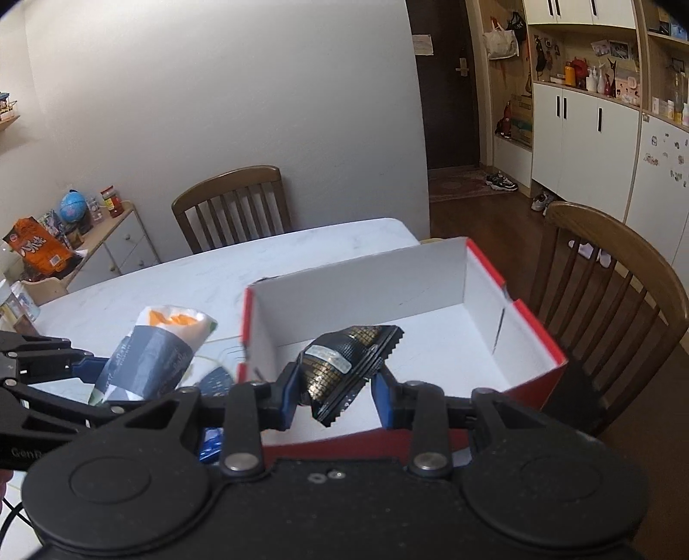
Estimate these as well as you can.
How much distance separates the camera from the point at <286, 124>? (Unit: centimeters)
That's 111.2 cm.
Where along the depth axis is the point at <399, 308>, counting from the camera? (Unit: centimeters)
Roughly 38.3 cm from the viewpoint.
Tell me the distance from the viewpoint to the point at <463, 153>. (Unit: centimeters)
The point at <463, 153> sits about 261.9 cm away.
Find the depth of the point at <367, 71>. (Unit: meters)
0.968 m from the camera.
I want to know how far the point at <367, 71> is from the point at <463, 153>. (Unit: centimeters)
About 203.1 cm.
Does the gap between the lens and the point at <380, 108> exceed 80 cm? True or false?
True.
